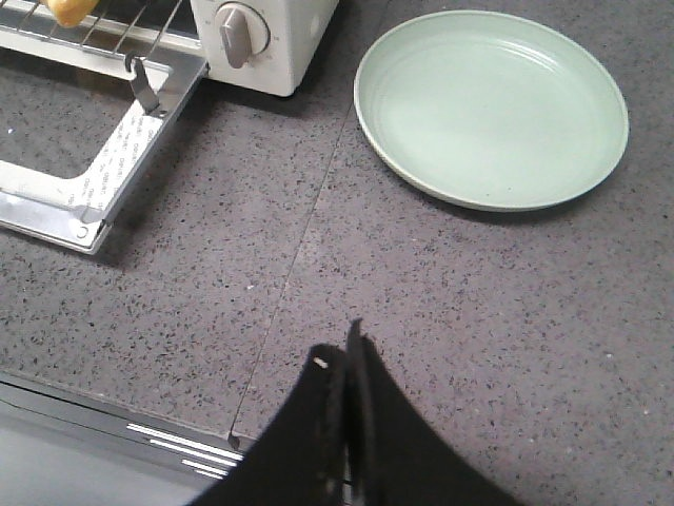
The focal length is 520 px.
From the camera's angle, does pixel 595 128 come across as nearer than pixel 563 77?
Yes

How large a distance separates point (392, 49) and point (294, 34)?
0.11 metres

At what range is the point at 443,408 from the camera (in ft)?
0.96

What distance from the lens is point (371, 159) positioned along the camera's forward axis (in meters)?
0.38

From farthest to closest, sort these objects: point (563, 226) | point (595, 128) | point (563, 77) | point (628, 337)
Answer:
point (563, 77) → point (595, 128) → point (563, 226) → point (628, 337)

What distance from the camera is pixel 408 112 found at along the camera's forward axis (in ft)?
1.31

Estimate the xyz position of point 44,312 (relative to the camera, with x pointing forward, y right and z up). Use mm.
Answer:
(313, -173, -43)

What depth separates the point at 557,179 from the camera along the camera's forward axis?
0.37 metres

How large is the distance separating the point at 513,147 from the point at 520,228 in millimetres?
69

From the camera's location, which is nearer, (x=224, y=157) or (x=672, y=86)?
(x=224, y=157)

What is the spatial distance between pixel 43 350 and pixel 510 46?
1.329 feet

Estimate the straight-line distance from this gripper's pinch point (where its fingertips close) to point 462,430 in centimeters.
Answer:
19.6

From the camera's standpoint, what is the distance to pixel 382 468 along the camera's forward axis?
68mm

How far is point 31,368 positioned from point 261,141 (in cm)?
20.9

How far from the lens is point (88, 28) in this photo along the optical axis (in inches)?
15.14

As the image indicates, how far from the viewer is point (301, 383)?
3.68 inches

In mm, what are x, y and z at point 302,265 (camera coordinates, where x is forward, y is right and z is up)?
(336, -20, -16)

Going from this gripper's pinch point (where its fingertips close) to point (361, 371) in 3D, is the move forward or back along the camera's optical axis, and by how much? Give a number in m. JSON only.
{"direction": "back", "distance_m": 0.020}

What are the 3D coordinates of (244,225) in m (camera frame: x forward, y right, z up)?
(0.349, -0.060, 0.011)

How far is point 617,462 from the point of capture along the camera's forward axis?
0.28 metres

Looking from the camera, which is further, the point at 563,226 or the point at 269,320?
the point at 563,226

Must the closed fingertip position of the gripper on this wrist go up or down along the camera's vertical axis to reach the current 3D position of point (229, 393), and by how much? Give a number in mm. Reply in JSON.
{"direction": "down", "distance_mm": 54}

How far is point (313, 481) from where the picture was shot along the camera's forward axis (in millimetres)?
66

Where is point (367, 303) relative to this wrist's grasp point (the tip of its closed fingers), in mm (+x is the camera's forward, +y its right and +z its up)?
(207, 18, -7)

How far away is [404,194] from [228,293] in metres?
0.14

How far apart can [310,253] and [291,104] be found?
0.13m

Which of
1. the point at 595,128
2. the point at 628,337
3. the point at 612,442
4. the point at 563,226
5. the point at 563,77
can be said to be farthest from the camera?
the point at 563,77
